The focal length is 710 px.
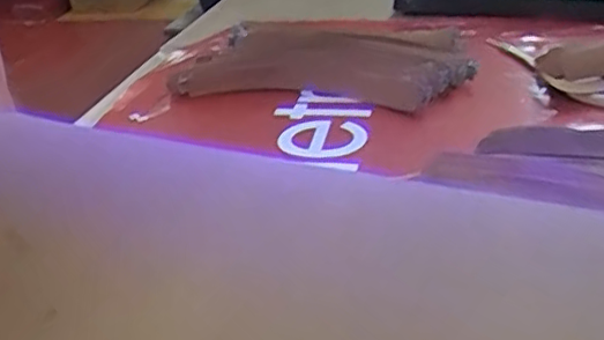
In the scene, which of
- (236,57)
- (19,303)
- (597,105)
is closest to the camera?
(19,303)

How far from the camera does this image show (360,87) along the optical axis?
0.50 meters

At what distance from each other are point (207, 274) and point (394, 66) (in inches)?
14.17

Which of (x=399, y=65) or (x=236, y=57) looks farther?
(x=236, y=57)

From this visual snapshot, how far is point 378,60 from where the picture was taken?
528 millimetres

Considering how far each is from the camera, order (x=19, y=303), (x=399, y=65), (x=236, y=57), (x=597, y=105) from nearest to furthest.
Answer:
(x=19, y=303), (x=597, y=105), (x=399, y=65), (x=236, y=57)

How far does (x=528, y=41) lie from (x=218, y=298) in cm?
48.8

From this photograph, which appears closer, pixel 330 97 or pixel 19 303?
pixel 19 303

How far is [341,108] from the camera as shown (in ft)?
1.56

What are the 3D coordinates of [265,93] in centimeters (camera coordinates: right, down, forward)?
(-2.7, -5.5, 50.8)

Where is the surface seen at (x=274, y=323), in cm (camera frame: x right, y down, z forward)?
(-0.7, 3.6, 16.6)

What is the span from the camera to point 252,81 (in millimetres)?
530

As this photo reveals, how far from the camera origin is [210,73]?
1.784 ft

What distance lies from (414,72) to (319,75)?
7.3cm

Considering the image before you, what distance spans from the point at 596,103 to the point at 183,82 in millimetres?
279

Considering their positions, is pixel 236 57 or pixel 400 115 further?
pixel 236 57

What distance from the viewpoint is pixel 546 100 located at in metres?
0.48

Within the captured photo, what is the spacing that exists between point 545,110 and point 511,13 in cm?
20.5

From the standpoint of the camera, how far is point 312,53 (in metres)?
0.55

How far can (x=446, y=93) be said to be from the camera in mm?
494

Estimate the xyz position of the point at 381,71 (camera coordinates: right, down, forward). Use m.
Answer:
(0.057, -0.071, 0.509)

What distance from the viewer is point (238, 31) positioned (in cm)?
57.1
